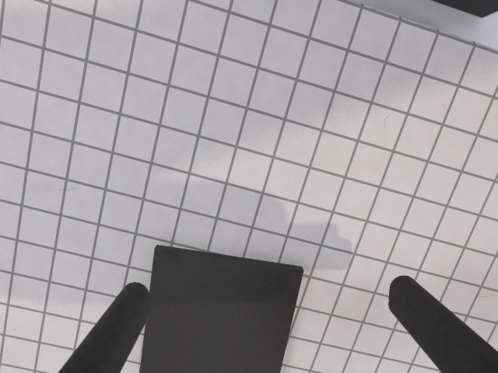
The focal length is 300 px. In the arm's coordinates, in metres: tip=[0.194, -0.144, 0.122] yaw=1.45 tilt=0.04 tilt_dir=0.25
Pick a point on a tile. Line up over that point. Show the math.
Tile: pixel (218, 313)
Where the gripper would land: (263, 259)
Offset right in the image ≈ -0.026 m
Offset up in the image ≈ -0.029 m
Image right, in the arm's axes = (cos(yaw), sin(yaw)) = (cos(1.45), sin(1.45)) = (0.121, 0.993)
Image up, in the arm's axes = (-sin(yaw), cos(yaw)) = (-0.993, 0.121)
Move = offset right × image right + offset up × image up = -0.026 × (0.121, 0.993) + (-0.029) × (-0.993, 0.121) = (0.026, -0.029) m
New position = tip + move = (0.194, -0.144) + (0.026, -0.029) = (0.220, -0.173) m
Length of the move = √(0.026² + (-0.029)²) = 0.039 m
Lined up to begin with (within 0.02 m)? 0.039 ≥ 0.02, so no
